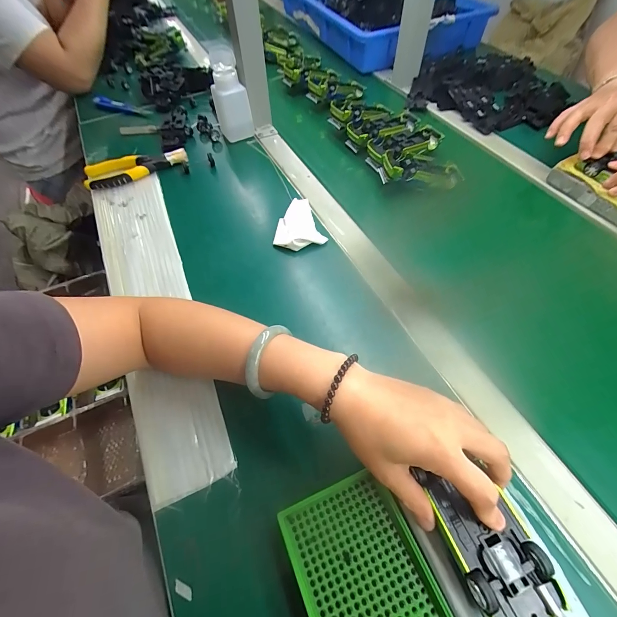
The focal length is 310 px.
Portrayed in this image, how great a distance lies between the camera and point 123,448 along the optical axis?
1.730 feet

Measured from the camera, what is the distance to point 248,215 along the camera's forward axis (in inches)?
18.94

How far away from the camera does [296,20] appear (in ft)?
3.159

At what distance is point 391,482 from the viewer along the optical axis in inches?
8.81

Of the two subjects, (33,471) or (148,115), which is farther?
(148,115)

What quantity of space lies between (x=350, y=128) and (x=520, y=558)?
0.589 m

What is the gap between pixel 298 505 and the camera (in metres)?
0.256

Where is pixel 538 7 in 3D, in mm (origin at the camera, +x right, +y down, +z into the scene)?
(867, -1132, 1183)

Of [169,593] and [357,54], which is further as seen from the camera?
[357,54]

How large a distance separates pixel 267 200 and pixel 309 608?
473mm

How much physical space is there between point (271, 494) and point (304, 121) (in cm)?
72.9

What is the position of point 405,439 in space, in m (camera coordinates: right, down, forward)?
(0.064, 0.086, 0.207)

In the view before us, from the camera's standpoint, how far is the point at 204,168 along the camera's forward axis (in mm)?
557

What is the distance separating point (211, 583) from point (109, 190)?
0.552 metres

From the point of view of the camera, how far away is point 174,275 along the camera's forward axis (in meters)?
0.411

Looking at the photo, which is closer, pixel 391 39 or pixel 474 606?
pixel 474 606

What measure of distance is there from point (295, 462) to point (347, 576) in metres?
0.092

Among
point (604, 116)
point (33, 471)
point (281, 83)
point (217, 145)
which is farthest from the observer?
point (281, 83)

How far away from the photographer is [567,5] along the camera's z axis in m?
1.094

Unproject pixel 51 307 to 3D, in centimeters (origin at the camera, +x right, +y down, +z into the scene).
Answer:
(-19.4, -0.1, 23.7)

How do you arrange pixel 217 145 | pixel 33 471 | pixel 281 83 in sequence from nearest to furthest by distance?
1. pixel 33 471
2. pixel 217 145
3. pixel 281 83

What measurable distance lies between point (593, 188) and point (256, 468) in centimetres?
57.6

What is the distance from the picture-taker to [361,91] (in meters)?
0.665
